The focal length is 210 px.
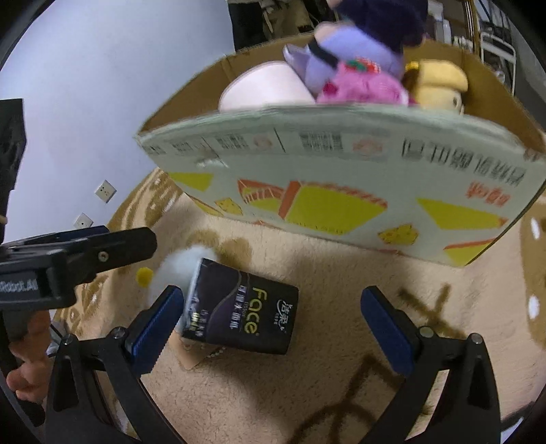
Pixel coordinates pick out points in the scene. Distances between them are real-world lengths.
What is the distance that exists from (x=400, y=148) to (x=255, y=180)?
0.078 metres

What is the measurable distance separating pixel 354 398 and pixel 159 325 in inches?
4.64

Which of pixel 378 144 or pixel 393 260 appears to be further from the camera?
pixel 393 260

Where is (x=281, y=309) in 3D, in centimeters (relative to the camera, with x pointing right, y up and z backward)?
(0.6, -4.9, -11.9)

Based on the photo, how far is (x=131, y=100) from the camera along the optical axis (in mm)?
697

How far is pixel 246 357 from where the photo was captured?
0.124 metres

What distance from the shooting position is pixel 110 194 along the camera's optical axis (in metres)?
0.818

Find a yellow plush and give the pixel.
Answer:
[438, 85]

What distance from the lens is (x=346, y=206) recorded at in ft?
0.345

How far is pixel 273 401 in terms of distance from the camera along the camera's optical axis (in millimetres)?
102

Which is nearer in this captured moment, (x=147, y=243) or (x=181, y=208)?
(x=147, y=243)

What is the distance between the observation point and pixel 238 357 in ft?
0.410

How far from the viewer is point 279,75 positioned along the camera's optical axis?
0.093 meters

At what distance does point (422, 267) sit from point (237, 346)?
13.1 cm

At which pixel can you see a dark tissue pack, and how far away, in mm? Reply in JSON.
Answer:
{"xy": [242, 309], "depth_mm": 107}

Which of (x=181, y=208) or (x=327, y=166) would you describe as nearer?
(x=327, y=166)

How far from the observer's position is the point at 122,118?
0.711m

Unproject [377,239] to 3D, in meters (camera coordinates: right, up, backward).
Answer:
(0.067, -0.008, -0.122)

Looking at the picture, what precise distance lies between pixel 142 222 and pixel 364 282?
0.282 meters
